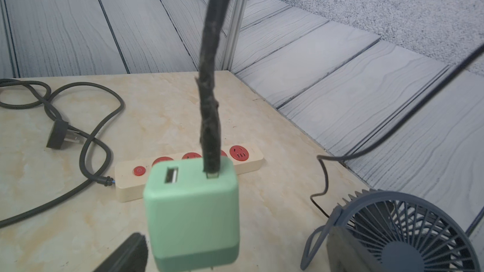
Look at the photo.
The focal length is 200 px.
In image terms, is the needed movement of the cream power strip @ (x=129, y=188) to the left or to the right to align it with the gripper? right
As the frame is displayed, does the cream power strip @ (x=129, y=188) sit down or up from the dark blue desk fan @ (x=406, y=239)? up
To get the cream power strip @ (x=129, y=188) over to the dark blue desk fan @ (x=406, y=239), would it have to go right or left in the image? right
